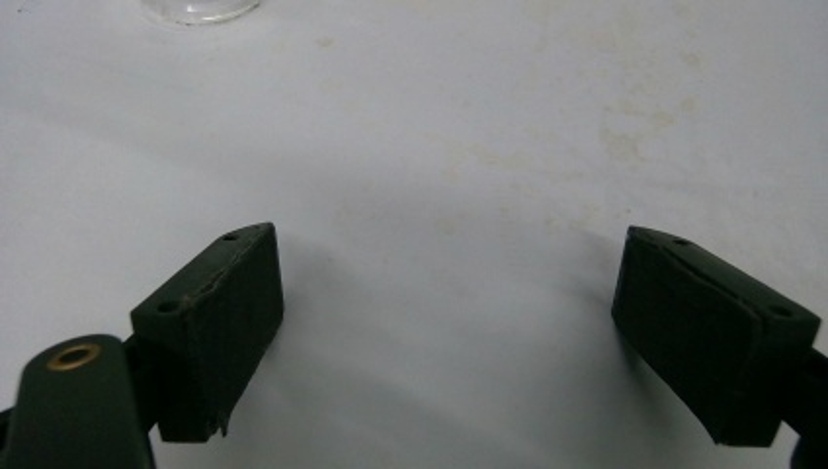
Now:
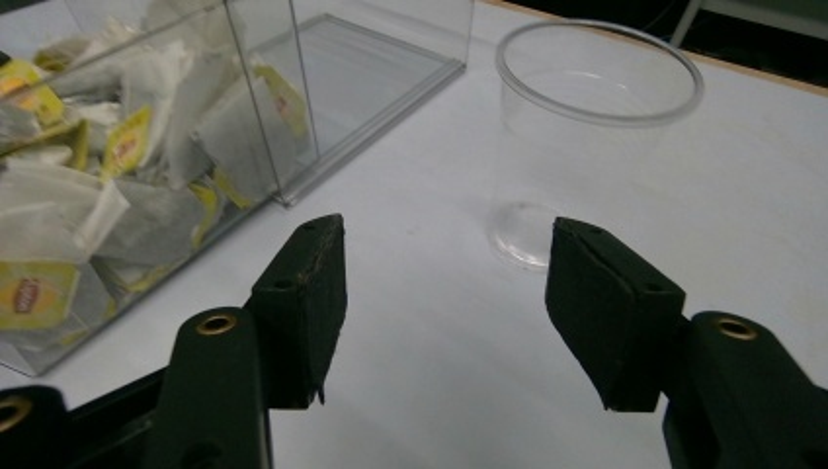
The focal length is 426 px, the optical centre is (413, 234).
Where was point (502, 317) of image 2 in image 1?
[154, 84]
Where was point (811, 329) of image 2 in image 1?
[555, 22]
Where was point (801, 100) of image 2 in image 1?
out of view
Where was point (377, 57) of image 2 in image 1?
out of view
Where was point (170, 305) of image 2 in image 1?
out of view
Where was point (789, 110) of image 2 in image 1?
out of view
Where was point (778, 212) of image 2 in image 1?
out of view
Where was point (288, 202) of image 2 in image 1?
out of view
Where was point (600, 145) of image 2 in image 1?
out of view
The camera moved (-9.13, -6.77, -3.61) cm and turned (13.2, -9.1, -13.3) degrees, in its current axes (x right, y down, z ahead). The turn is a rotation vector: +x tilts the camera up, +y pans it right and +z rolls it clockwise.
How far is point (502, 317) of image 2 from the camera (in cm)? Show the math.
Match in image 1: (154, 84)
Lens distortion: small
Without the rotation = (154, 84) rotated by (-13.2, 9.1, 13.3) degrees = (276, 153)
Disparity in x = 276 - 502 = -226 px
Pixels from centre = 276 - 413 = -137 px
Depth = (focal length · move right - pixels from centre · move ahead) / disparity = (426 · (-9.13) - (-137) · (-3.61)) / (-226) = (-3889.38 - 494.57) / (-226) = -4383.95 / (-226) = 19.4 cm
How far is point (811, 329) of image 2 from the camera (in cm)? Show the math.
Match in image 1: (555, 22)
Lens distortion: small
Without the rotation = (555, 22) rotated by (-13.2, 9.1, 13.3) degrees = (655, 167)
Disparity in y = 167 - 329 = -162 px
Pixels from centre = 167 - 234 = -67 px
Depth = (focal length · move down - pixels from centre · move ahead) / disparity = (426 · (-6.77) - (-67) · (-3.61)) / (-162) = (-2884.02 - 241.87) / (-162) = -3125.89 / (-162) = 19.3 cm
